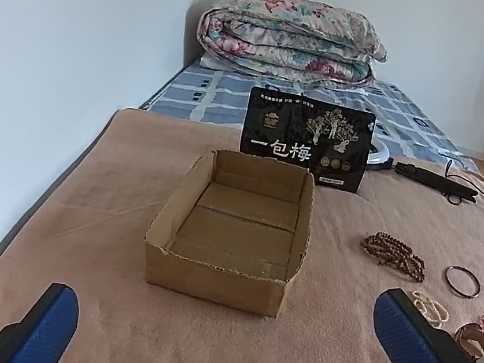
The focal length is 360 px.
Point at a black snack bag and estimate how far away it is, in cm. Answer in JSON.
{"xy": [319, 136], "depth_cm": 62.5}
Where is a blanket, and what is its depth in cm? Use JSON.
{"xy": [287, 37], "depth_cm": 126.7}
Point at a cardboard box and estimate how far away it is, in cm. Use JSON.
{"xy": [229, 238], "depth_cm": 48.5}
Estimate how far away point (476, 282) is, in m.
0.448
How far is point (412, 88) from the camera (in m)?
1.730
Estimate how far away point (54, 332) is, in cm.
9.3
